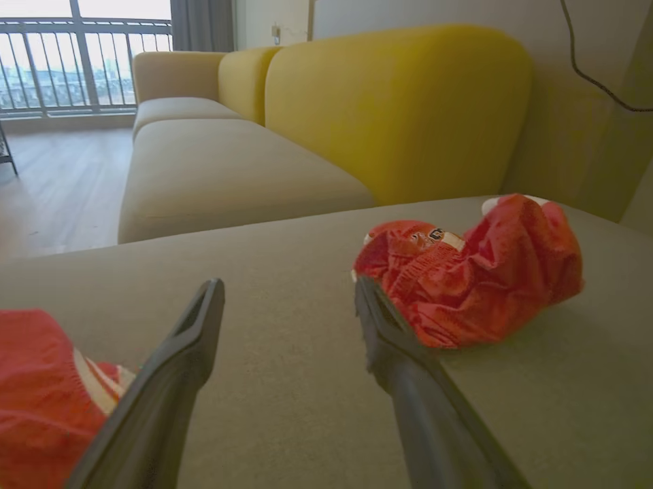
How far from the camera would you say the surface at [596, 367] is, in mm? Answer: 300 millimeters.
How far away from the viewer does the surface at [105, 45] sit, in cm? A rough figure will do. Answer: 260 centimeters.
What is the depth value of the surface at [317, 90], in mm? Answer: 1018 millimeters.
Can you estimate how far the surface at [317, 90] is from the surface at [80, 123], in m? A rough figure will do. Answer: 2.80 meters.
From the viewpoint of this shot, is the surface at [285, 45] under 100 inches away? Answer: Yes.
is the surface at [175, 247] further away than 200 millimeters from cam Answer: Yes.
